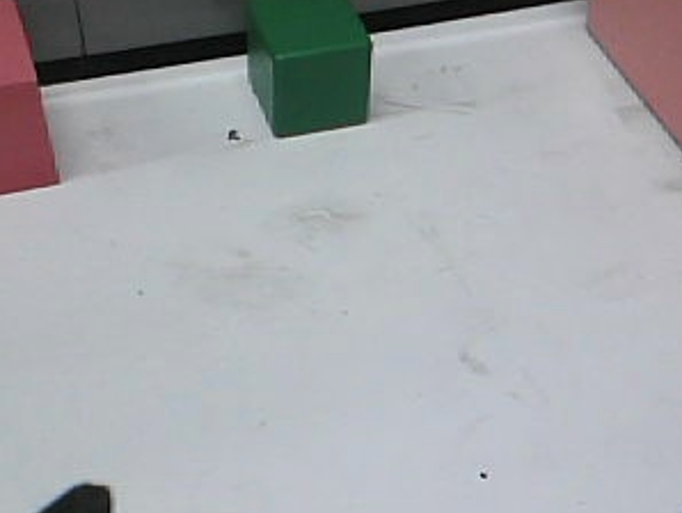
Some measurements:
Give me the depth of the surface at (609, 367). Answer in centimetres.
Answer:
47 cm
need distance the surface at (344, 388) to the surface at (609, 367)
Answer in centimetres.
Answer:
11 cm
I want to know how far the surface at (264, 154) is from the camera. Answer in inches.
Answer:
21 in
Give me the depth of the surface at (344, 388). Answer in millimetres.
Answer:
455 mm
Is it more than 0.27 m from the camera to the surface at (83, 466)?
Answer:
yes
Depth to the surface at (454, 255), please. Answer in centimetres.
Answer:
51 cm
